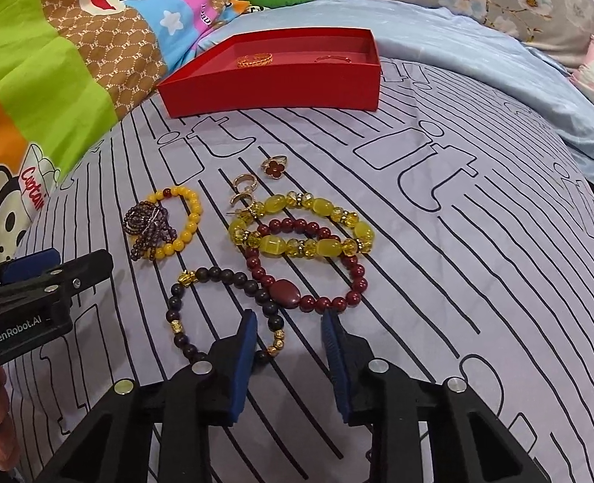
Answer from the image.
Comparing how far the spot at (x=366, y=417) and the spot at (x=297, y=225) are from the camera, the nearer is the spot at (x=366, y=417).
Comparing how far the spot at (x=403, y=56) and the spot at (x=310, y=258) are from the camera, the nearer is the spot at (x=310, y=258).
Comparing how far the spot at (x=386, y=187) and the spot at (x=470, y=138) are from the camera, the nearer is the spot at (x=386, y=187).
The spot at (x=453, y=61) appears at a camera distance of 299mm.
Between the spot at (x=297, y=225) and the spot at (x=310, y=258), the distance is 22mm.
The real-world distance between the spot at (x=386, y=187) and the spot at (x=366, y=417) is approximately 146mm.
